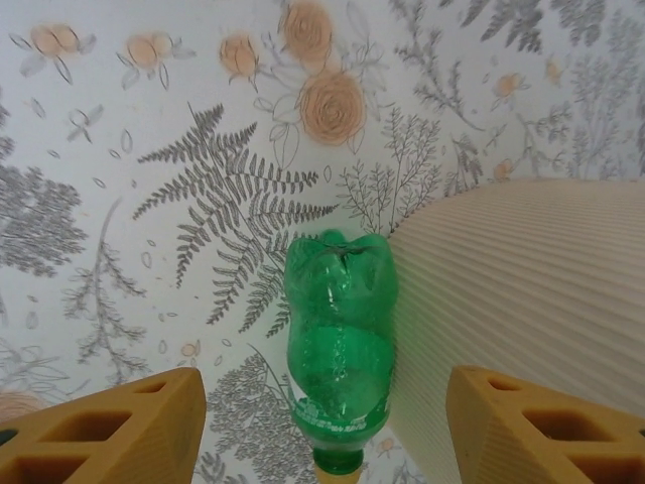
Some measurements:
To bring the tool in line with the bin located at column 524, row 292, nudge it right.
Measured left/right from the fingertips, the crushed green plastic bottle located at column 340, row 333 sits 0.8 cm to the right.
Along where the gripper points, the separation between its tips and the crushed green plastic bottle located at column 340, row 333 is 9.4 cm.
Along the gripper's pointing direction, the bin located at column 524, row 292 lies ahead of the fingertips by 6.6 cm.
